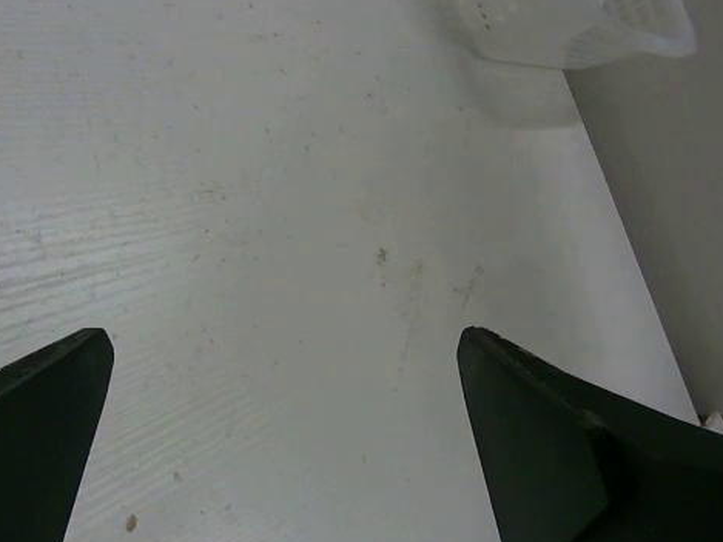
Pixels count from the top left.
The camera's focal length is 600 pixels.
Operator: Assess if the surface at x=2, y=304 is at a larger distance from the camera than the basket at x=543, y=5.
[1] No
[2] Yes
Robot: [1]
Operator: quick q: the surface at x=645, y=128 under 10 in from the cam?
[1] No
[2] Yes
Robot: [1]
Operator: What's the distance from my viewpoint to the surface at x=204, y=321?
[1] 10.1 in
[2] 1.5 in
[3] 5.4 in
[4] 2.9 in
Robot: [1]
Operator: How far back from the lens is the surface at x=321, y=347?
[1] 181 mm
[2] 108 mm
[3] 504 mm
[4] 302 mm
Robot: [4]
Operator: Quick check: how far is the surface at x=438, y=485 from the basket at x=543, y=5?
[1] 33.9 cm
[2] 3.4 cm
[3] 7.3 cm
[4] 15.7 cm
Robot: [1]
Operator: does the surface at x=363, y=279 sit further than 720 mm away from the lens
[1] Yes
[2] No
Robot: [2]
